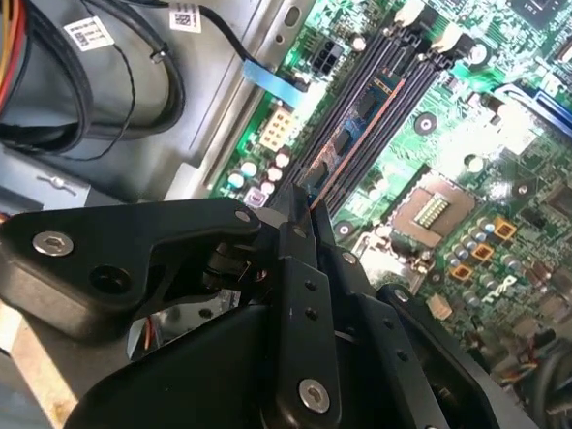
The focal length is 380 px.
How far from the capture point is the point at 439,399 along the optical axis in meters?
0.092

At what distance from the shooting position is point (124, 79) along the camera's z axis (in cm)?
20.2

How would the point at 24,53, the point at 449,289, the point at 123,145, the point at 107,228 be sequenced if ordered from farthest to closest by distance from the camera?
the point at 449,289, the point at 123,145, the point at 24,53, the point at 107,228

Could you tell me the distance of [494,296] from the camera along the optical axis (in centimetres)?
26.2

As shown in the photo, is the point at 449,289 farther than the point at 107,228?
Yes

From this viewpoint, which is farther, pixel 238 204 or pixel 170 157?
pixel 170 157

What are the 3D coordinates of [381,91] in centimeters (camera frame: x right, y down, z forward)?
(4.7, -6.0, 18.7)

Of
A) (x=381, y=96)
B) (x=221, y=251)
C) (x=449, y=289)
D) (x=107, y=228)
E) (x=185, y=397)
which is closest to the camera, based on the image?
(x=185, y=397)

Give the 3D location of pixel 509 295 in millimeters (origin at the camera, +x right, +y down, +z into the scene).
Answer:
(155, 56, 262)

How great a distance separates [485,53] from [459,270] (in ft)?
0.425

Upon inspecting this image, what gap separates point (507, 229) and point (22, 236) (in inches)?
9.52

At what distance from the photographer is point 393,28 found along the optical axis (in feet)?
0.551

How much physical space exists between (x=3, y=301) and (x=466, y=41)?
185 millimetres

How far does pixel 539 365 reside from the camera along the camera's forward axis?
0.224m

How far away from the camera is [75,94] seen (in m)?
0.171

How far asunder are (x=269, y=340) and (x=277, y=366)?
0.039ft

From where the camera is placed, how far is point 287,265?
99 mm

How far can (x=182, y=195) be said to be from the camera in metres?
0.224

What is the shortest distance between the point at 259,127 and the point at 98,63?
8.9 cm

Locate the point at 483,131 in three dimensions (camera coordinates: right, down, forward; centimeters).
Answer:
(10.5, -4.4, 20.3)

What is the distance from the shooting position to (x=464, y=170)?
214 millimetres

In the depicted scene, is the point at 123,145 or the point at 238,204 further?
the point at 123,145

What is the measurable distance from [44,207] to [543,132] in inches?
9.99
